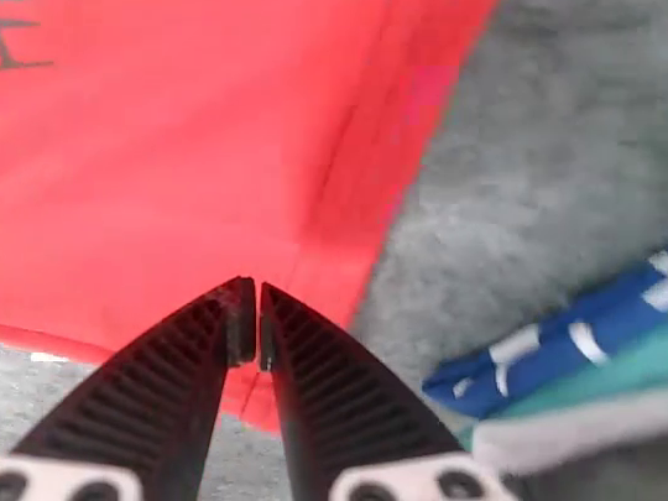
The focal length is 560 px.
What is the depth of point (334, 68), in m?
0.11
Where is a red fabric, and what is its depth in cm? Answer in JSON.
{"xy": [224, 111], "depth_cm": 12.2}
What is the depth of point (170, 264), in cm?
15.2
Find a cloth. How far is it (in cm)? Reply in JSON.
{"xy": [606, 318], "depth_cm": 13.4}
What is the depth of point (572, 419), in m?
0.14
